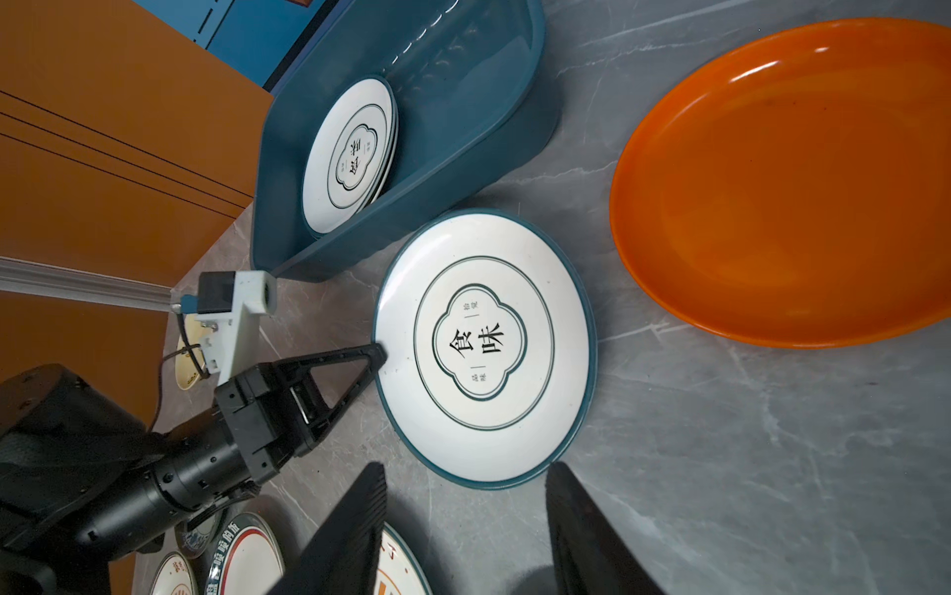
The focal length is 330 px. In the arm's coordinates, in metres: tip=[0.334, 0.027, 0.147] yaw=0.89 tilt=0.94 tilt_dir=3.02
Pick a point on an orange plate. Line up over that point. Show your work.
Orange plate: at (780, 189)
Where the gripper would land: (592, 432)
Offset right in the image ≈ 0.106 m
Offset up in the image ≈ 0.113 m
Image right, in the arm's axes = (cos(yaw), sin(yaw)) = (cos(0.89), sin(0.89)) = (0.629, 0.777)
Image up, in the arm's axes = (-sin(yaw), cos(yaw)) = (-0.777, 0.629)
Move = offset right × image right + offset up × image up = 0.106 × (0.629, 0.777) + 0.113 × (-0.777, 0.629) = (-0.021, 0.153) m
Goal = tip + move = (0.334, 0.027) + (-0.021, 0.153) = (0.313, 0.180) m
Distance to move = √((-0.021)² + 0.153²) = 0.154 m
Lined up before the move (within 0.02 m)? 0.154 ≥ 0.02, so no
